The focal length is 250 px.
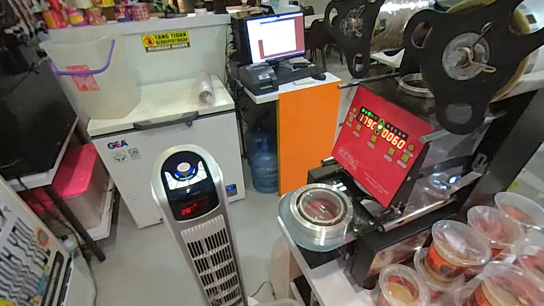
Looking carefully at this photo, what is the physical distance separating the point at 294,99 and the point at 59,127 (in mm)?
2042

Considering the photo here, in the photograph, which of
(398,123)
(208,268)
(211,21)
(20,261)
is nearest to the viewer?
(398,123)

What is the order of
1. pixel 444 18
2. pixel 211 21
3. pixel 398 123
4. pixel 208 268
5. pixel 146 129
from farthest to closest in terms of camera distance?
pixel 211 21
pixel 146 129
pixel 208 268
pixel 398 123
pixel 444 18

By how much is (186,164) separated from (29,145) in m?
1.078

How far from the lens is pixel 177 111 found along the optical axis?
147.7 cm

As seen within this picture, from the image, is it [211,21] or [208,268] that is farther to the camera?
[211,21]

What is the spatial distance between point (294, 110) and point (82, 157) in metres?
1.972

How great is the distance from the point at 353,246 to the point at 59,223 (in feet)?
5.331

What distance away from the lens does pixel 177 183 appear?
61.1cm

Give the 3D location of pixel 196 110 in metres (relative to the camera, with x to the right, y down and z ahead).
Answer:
(-0.445, -0.254, 1.495)

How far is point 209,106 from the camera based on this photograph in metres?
1.507

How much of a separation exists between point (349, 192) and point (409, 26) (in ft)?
1.236

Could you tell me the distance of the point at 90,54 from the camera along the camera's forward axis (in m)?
1.215

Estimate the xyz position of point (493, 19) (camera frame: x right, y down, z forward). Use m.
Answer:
(0.228, -0.138, 0.260)

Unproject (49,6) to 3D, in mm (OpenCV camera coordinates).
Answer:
(-1287, -850, 1463)

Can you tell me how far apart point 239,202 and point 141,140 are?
88.2cm

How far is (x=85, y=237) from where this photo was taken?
1.556m

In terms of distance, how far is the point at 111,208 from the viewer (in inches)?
69.54

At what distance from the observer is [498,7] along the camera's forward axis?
0.832 feet

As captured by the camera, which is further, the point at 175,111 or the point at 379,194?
the point at 175,111

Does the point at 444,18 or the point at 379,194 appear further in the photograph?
the point at 379,194

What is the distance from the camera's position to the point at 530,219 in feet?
1.700

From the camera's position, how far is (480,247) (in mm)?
456
